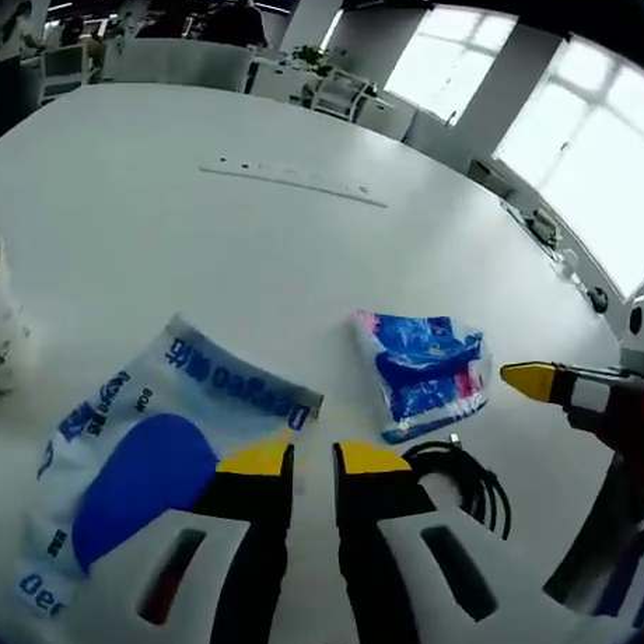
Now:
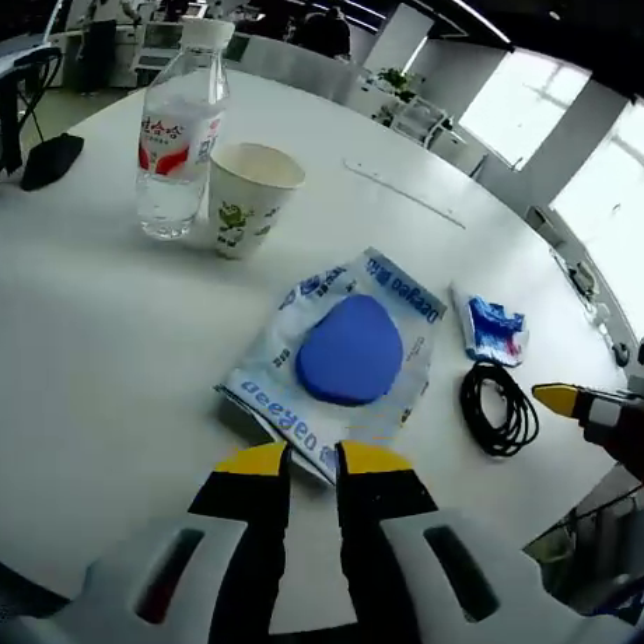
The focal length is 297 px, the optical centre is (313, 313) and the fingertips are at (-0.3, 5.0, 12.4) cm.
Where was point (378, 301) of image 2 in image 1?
[188, 418]
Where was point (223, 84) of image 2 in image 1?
out of view
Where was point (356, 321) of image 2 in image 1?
[149, 462]
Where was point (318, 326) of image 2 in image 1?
[93, 488]
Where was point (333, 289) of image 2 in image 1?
[115, 415]
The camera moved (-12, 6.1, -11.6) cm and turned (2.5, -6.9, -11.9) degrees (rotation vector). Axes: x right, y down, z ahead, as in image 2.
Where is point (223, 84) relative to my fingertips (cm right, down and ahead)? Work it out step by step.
Match in image 1: out of view, so can't triangulate
Estimated depth ≈ 14.4 cm
Right of the camera ≈ -5.9 cm
Down from the camera ≈ -15.0 cm
From the fingertips = (right, down, depth) - fingertips = (-5.9, -15.0, 14.4) - (-0.3, 5.0, 12.4) = (-5.6, -20.0, 2.0) cm
Would the fingertips close on that exact spot? no
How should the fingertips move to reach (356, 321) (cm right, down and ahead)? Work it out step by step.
Match in image 1: (149, 462)
Lens distortion: too large to triangulate
Estimated depth ≈ 24.0 cm
Right of the camera = (x - centre x) · depth / focal length = (356 - 313) · 24.0 / 297 = 3.5 cm
Down from the camera = (y - centre y) · depth / focal length = (321 - 313) · 24.0 / 297 = 0.6 cm
From the fingertips = (right, down, depth) - fingertips = (3.5, 0.6, 24.0) - (-0.3, 5.0, 12.4) = (3.8, -4.4, 11.6) cm
Would the fingertips close on that exact spot? no
